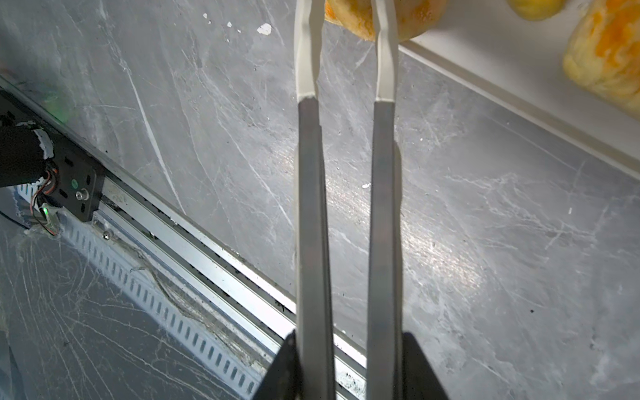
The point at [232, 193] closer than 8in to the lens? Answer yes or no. no
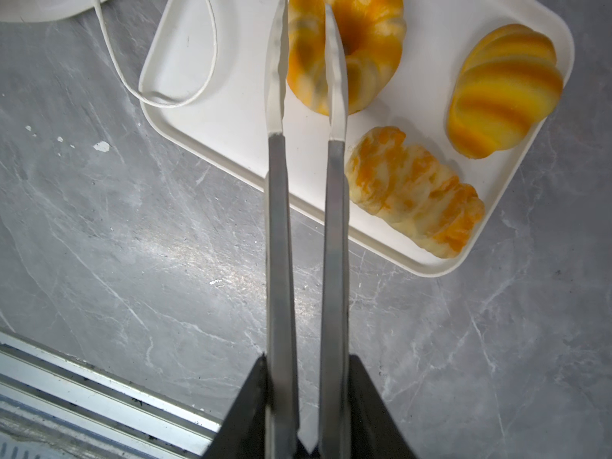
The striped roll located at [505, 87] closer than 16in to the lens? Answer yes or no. yes
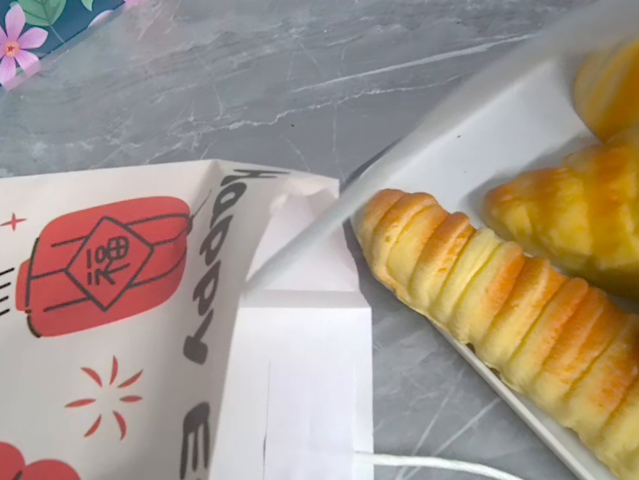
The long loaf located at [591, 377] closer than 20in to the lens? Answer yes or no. yes
